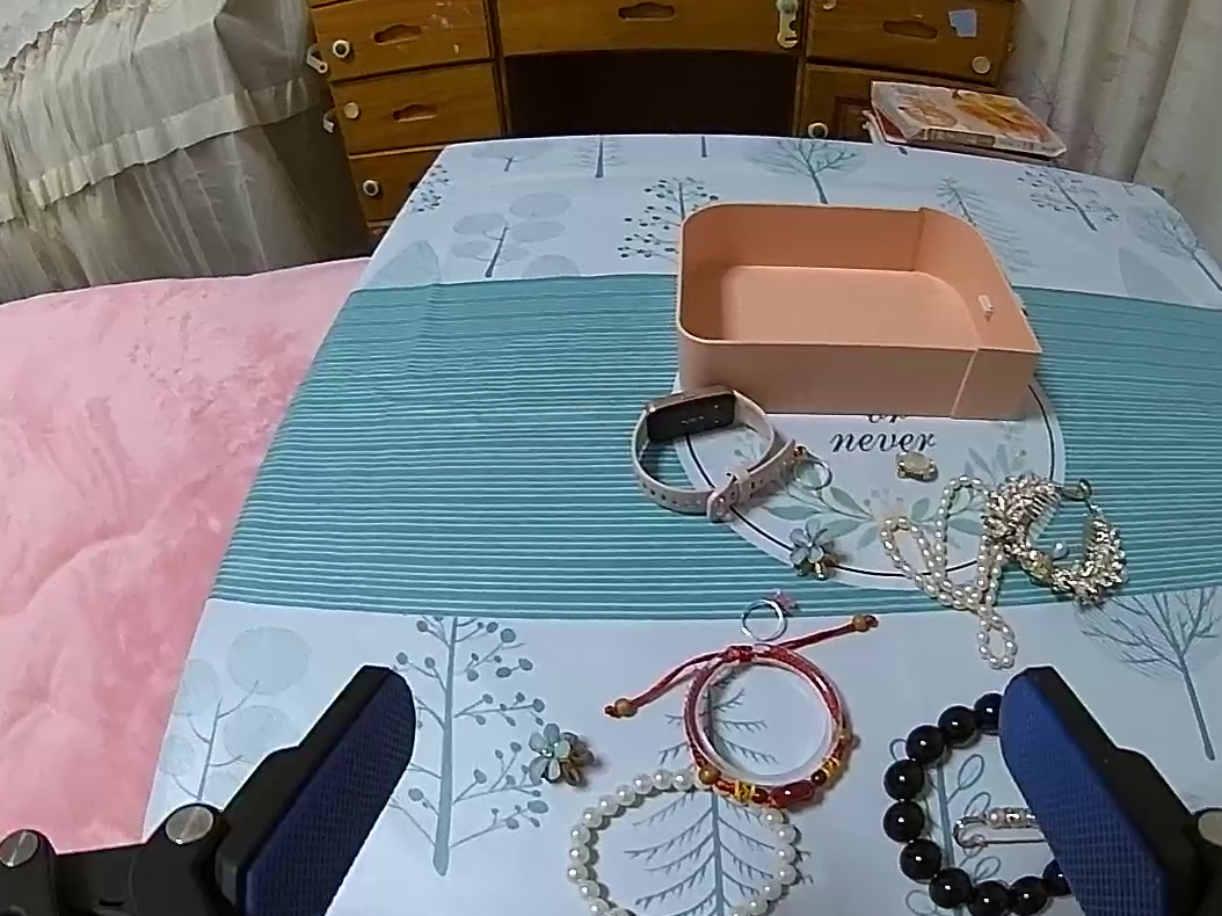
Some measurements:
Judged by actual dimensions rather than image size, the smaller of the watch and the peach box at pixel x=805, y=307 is the watch.
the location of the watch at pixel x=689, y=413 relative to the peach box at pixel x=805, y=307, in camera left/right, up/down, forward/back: 2.6 in left, 2.7 in down and 2.8 in back
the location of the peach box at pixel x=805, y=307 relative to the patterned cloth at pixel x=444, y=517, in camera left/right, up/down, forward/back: 7.0 in right, 4.6 in up and 3.6 in forward
